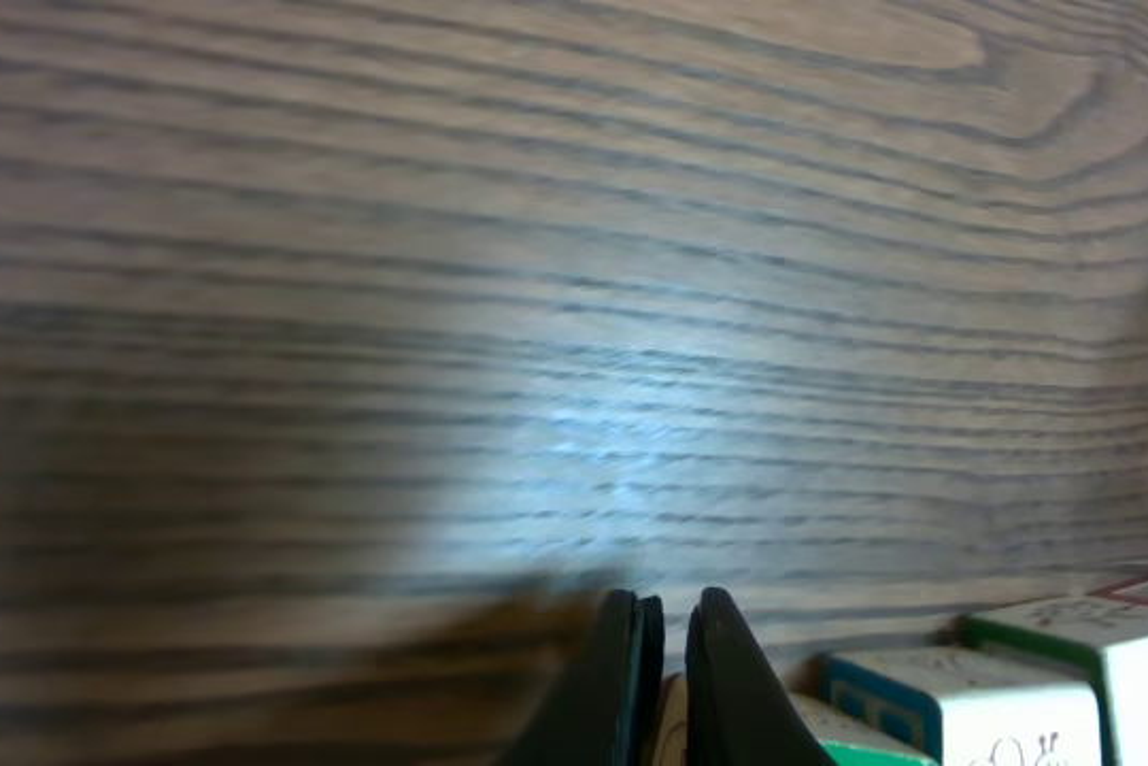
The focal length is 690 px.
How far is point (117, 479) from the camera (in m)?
0.093
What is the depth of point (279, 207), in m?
0.104
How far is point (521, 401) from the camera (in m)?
0.113
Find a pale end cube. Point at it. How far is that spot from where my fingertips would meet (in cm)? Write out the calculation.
Where the fingertips would meet: pixel (643, 629), depth ≈ 9.5 cm
Pale end cube: pixel (985, 711), depth ≈ 10.2 cm
Forward = object depth − fingertip depth = 10.2 − 9.5 = 0.7 cm
Right of the fingertips ≈ 5.1 cm
Down from the fingertips ≈ 1.5 cm
Distance = √(forward² + right² + down²) = √(0.7² + 5.1² + 1.5²) = 5.4 cm
